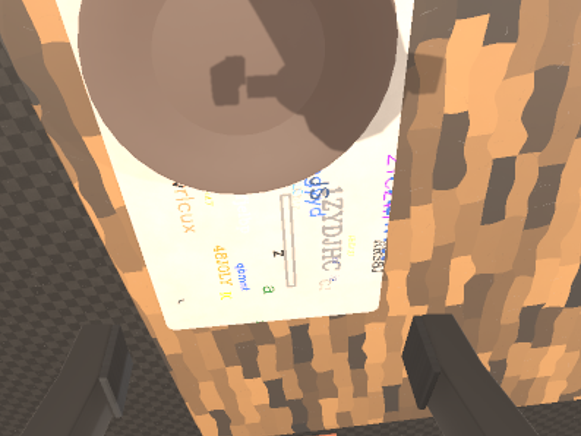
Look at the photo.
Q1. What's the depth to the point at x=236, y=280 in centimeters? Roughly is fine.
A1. 53 cm

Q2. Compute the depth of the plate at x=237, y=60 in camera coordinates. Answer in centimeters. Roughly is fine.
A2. 36 cm

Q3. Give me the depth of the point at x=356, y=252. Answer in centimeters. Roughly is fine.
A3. 52 cm

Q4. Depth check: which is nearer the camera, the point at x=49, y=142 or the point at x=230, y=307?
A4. the point at x=230, y=307

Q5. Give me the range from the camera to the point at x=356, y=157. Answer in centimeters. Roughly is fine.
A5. 44 cm

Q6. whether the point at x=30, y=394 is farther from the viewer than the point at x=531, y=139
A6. yes

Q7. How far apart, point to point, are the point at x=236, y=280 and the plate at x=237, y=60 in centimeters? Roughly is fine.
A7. 26 cm

